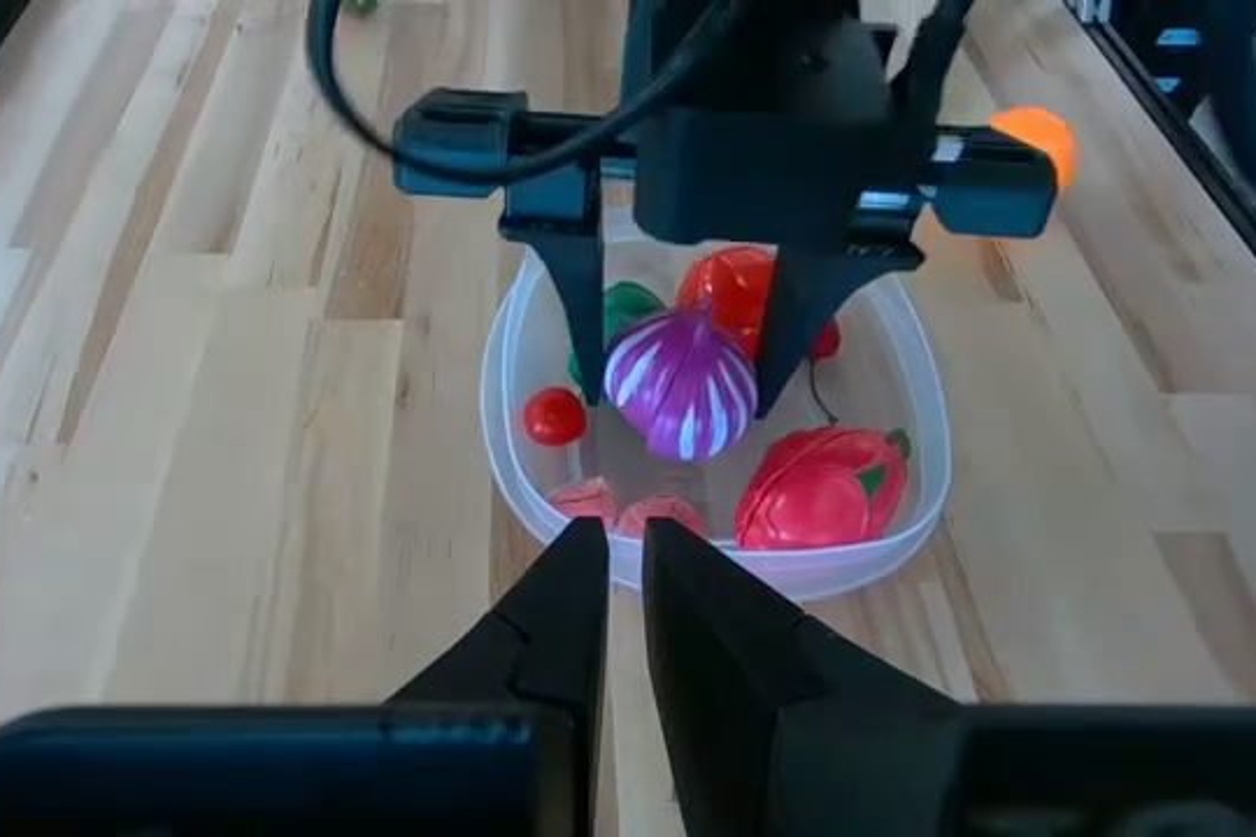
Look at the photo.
Prompt: Starting at the red pepper-shaped toy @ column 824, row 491 in the picture, which direction, left or right, leads horizontally to the red tomato @ column 554, row 419?
Response: left

Prompt: In the sentence 'the red pepper-shaped toy is ___ than the red tomato @ column 554, row 419', which word makes the sentence true, smaller or bigger?
Response: bigger

Prompt: If the arm must grab whichever item is horizontally nearer the right edge of the image, which does it take, the red tomato @ column 554, row 419 or the red pepper-shaped toy?
Response: the red pepper-shaped toy

Prompt: Would the red tomato @ column 554, row 419 slide through a gap that the red pepper-shaped toy only barely fits through?
Response: yes

